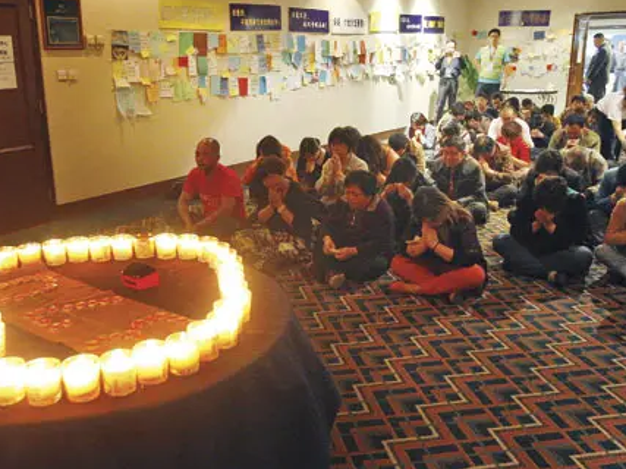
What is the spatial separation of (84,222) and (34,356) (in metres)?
4.46

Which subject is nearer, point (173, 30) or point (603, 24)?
point (173, 30)

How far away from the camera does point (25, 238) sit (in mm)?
5622

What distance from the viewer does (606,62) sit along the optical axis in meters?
10.7

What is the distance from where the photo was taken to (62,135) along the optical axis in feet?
20.0

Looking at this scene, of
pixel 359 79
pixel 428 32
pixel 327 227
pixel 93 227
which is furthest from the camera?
pixel 428 32

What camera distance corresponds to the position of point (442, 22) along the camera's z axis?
12436 mm

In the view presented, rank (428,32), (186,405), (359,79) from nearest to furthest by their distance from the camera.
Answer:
(186,405)
(359,79)
(428,32)

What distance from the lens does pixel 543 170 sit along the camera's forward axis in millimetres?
4557

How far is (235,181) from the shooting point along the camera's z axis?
481 centimetres

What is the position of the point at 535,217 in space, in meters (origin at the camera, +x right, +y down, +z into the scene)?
(1.65, -0.13, 4.50)

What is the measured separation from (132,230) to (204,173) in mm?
722

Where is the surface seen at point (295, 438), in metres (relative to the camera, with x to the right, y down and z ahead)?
(-0.05, 0.60, 1.85)

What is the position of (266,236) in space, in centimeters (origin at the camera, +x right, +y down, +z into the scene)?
(-34, 2, 470)

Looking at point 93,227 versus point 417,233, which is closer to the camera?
point 417,233

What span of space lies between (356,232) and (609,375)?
1.91m

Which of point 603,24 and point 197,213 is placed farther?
point 603,24

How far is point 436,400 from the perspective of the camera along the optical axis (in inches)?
115

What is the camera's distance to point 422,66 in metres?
12.1

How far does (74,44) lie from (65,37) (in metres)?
0.10

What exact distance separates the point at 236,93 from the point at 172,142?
1.12m

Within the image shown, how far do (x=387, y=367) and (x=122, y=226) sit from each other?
3332 millimetres

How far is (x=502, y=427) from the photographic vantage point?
106 inches
